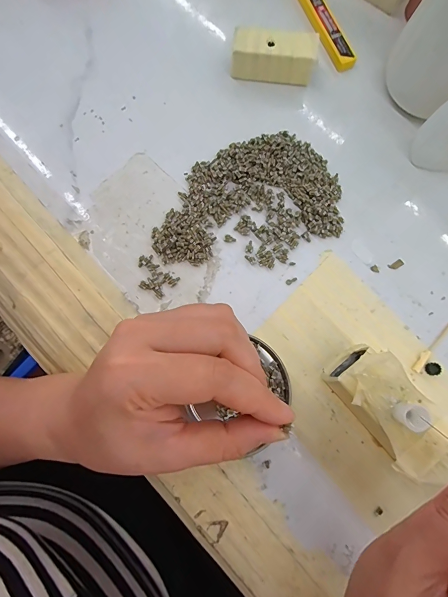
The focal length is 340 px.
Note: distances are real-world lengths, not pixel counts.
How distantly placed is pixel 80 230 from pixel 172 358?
0.525 ft

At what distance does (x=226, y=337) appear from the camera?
0.154 m

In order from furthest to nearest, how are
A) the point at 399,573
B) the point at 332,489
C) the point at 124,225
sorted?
1. the point at 124,225
2. the point at 332,489
3. the point at 399,573

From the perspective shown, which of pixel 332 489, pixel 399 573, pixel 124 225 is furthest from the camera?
pixel 124 225

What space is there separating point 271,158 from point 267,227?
0.057 meters

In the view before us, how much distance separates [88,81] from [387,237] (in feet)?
0.902

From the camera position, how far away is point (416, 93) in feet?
0.840

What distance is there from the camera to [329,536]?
0.697ft

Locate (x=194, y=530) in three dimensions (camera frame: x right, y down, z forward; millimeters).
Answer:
(-19, 148, 215)

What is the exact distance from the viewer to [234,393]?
14.2 cm

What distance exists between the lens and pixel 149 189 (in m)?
0.261

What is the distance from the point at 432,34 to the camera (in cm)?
23.0

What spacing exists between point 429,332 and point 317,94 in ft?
0.689

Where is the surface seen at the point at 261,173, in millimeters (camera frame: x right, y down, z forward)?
(29, -95, 259)

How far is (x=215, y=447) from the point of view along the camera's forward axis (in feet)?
0.512

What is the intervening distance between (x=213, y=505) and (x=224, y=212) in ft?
0.660

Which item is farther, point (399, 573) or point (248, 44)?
point (248, 44)

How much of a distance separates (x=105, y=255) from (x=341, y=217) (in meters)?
0.179

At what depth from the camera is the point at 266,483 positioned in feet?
0.725

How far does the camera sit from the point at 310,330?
241mm

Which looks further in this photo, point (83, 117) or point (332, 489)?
point (83, 117)

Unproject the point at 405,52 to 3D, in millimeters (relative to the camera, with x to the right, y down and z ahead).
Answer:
(135, -182, 250)

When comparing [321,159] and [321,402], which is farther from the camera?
[321,159]
